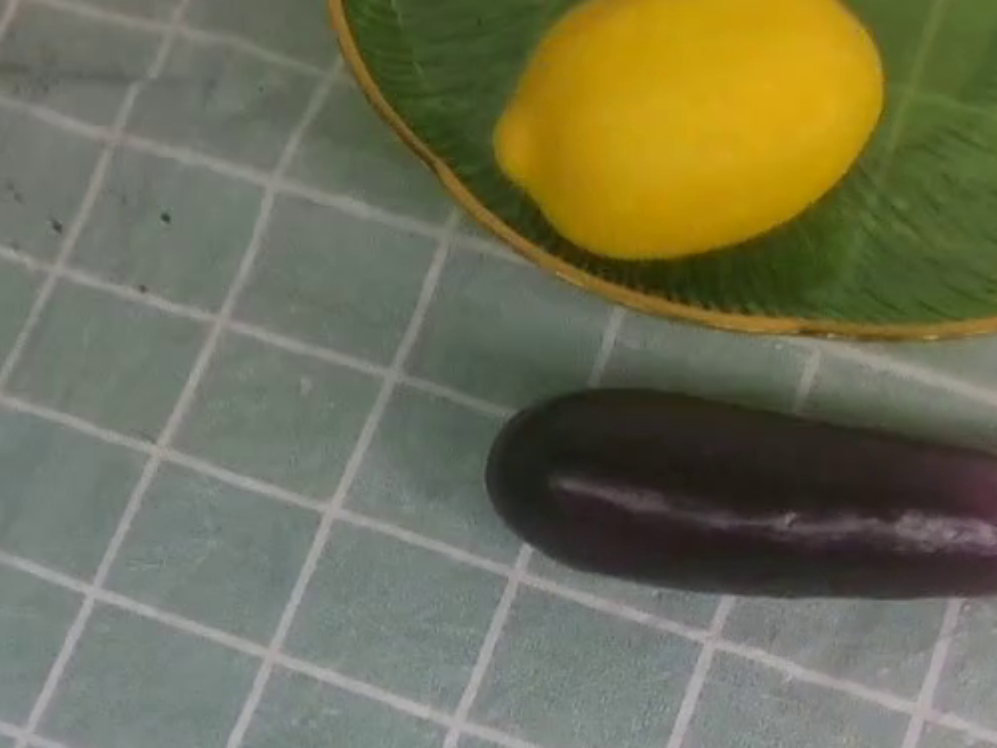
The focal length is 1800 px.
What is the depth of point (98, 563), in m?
0.45
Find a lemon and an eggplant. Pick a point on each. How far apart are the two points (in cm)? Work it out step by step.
Lemon: pixel (686, 122), depth ≈ 39.1 cm
Eggplant: pixel (676, 491), depth ≈ 40.2 cm
Gap across the image ≈ 7.9 cm
Depth gap = 40.2 − 39.1 = 1.1 cm
Straight-line distance = √(gap across the image² + depth gap²) = √(7.9² + 1.1²) = 8.0 cm
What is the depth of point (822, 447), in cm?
40.1
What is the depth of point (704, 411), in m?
0.41
